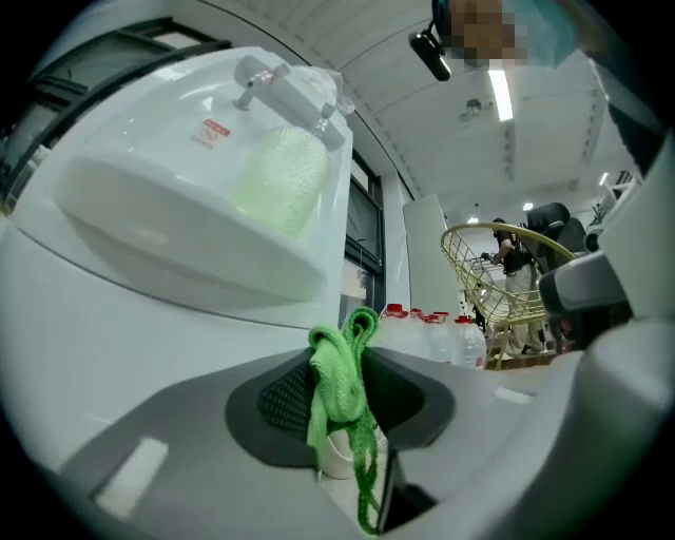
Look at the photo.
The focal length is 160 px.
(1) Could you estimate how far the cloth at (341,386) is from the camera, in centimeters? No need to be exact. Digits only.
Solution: 9
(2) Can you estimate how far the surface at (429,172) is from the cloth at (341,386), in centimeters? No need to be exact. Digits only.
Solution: 315
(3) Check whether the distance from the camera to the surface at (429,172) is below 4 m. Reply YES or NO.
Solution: YES
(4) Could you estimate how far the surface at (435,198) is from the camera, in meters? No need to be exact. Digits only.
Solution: 1.48
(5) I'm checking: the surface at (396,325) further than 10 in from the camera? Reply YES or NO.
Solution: YES
